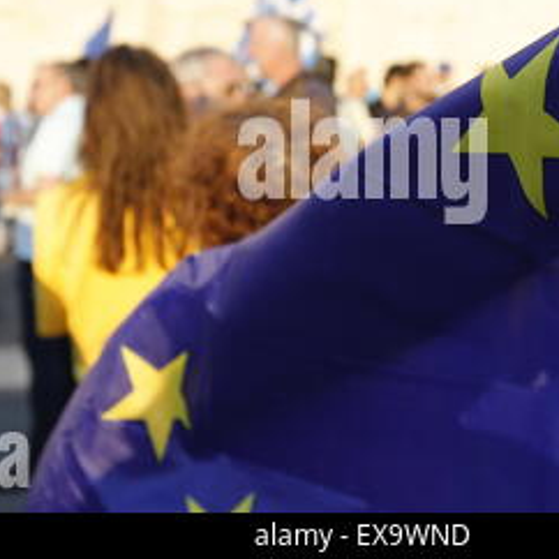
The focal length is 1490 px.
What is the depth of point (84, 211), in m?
3.988
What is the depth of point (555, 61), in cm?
281.5
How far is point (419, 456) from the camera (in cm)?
296.0
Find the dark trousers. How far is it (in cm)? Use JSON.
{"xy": [42, 368], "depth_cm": 493.1}
